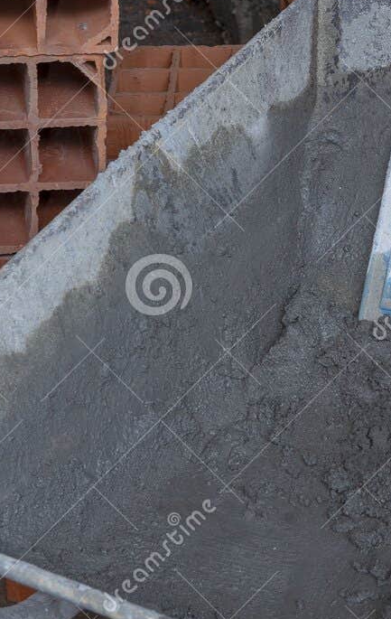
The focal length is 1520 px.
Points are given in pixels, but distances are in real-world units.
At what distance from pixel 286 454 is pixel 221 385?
0.72 ft

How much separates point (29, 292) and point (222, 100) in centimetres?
77

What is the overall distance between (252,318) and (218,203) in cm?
29

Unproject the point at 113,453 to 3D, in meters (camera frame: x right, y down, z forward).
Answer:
(-0.17, 0.29, 3.19)

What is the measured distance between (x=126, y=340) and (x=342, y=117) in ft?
3.06

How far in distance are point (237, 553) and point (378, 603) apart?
0.30m

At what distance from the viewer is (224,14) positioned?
6.05 metres

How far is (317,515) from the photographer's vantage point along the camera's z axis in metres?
3.24

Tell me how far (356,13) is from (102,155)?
2.52ft

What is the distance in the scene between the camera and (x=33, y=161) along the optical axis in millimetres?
3440

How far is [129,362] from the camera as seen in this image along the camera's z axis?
322 cm

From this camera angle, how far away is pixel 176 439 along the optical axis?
332 centimetres

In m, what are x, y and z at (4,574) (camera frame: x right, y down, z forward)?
(-0.30, 0.42, 2.48)

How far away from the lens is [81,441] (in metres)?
3.10

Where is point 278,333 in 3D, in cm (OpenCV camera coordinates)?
(20, 6, 360)

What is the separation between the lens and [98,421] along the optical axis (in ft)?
10.3

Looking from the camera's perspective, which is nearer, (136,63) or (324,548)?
(324,548)

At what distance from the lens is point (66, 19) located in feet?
11.3

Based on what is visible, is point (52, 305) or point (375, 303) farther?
point (375, 303)

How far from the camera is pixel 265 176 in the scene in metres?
3.62

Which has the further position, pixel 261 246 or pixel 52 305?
pixel 261 246
